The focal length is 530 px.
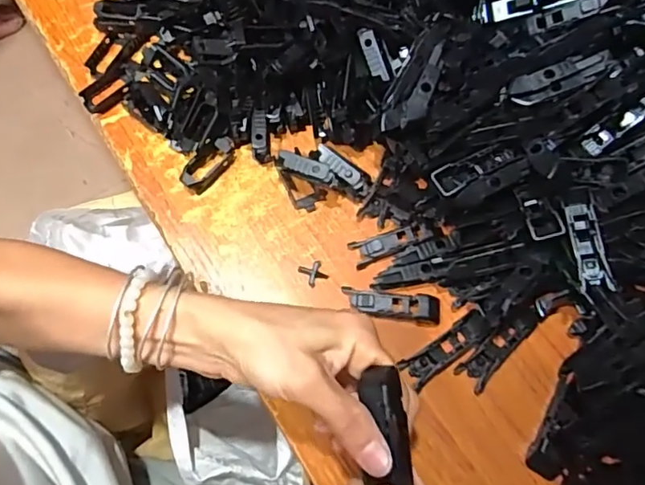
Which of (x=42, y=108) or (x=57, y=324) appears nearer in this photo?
(x=57, y=324)

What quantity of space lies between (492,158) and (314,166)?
12.3 cm

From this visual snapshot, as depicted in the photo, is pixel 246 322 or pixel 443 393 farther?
pixel 443 393

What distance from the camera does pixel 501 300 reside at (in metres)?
0.36

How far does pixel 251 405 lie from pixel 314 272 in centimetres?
20.9

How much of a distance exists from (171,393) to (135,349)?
0.11 m

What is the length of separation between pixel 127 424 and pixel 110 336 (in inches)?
9.84

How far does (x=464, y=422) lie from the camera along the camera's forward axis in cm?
37.5

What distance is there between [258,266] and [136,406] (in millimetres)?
227

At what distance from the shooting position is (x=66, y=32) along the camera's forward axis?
45.3cm

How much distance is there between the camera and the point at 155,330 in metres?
0.30

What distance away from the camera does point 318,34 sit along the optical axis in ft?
1.29

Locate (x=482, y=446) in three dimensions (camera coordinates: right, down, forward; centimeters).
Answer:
(10.1, 13.1, 37.1)

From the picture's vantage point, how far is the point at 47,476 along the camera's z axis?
1.093 ft

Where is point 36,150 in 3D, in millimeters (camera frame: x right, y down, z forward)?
(-609, -195, 1069)

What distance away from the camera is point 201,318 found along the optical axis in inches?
11.54

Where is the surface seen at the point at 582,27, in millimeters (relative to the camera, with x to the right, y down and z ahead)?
(188, -157, 399)

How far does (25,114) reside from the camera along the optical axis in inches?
42.05

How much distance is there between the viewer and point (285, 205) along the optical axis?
415 mm

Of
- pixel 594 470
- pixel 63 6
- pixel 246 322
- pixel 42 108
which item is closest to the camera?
pixel 246 322

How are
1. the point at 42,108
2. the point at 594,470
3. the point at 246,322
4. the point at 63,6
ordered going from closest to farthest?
the point at 246,322 → the point at 594,470 → the point at 63,6 → the point at 42,108

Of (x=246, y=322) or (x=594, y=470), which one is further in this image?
(x=594, y=470)

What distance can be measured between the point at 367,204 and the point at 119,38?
0.874ft
